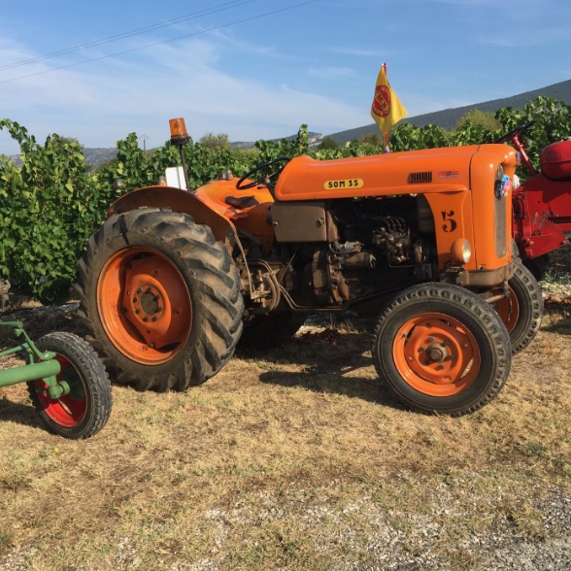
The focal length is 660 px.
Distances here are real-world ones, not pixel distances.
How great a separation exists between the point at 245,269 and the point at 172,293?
21.9 inches

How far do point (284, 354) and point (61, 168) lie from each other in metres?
3.87

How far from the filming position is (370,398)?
4241 mm

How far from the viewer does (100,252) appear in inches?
186

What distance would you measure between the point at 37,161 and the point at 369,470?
5711 mm

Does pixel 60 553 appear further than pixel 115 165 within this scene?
No

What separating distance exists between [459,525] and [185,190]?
9.90 ft

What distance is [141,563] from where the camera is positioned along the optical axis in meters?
2.52

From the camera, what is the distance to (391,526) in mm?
2682

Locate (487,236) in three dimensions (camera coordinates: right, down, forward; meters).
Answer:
(1.24, -0.30, 4.07)

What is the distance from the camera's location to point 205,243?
4387mm

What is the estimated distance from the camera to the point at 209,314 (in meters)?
4.28

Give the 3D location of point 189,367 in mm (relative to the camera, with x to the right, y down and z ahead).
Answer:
(-641, 550, 4404)

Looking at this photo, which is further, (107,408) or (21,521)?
(107,408)

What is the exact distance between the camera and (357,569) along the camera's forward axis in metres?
2.41

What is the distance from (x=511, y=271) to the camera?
177 inches

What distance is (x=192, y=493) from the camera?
3063 millimetres

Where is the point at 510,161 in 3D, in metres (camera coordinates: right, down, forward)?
(1.47, -0.81, 4.31)

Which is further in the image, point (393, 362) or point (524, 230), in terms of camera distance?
point (524, 230)

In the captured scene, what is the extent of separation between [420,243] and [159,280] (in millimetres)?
1820

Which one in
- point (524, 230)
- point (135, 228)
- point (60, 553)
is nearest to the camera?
point (60, 553)

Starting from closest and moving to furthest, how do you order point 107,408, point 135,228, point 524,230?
point 107,408
point 135,228
point 524,230

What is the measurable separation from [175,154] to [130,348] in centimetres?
498
